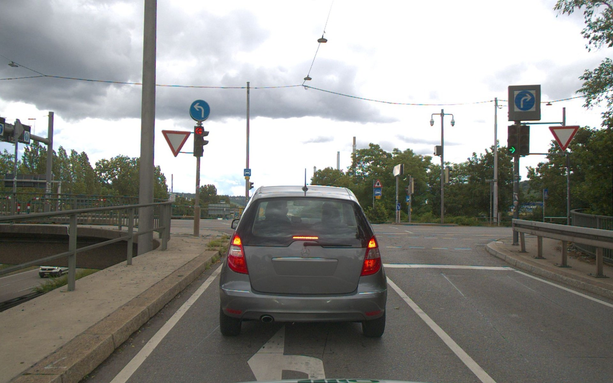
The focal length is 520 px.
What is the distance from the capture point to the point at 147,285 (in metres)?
7.15

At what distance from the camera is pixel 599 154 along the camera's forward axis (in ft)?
50.9

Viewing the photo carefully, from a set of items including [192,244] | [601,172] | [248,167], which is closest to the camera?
[192,244]

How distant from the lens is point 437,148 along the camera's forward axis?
2933 cm

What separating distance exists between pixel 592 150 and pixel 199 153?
11482mm

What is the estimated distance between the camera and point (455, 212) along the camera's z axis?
51262 mm

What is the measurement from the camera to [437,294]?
7990 millimetres

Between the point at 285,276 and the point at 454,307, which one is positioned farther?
the point at 454,307

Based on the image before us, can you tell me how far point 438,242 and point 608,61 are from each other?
31.3 ft

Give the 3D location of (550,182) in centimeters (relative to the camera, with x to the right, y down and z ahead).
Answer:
(2118, -54, 4568)

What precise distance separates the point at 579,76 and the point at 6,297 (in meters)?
44.4

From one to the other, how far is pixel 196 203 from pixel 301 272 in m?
34.3

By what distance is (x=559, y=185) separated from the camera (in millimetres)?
44084

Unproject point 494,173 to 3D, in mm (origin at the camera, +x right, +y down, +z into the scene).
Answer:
(17410, -1388, 49074)

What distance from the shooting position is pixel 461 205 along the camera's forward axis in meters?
50.1

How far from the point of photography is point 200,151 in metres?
15.0

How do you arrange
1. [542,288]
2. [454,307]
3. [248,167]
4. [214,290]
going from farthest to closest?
[248,167] → [542,288] → [214,290] → [454,307]

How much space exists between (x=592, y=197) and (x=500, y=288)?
8358 millimetres

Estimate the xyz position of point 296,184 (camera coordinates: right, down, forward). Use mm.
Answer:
(-182, -47, 6115)

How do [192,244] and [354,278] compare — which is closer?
[354,278]

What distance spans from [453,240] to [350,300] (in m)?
14.1

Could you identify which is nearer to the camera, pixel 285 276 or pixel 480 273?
pixel 285 276

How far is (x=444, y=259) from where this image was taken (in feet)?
40.5
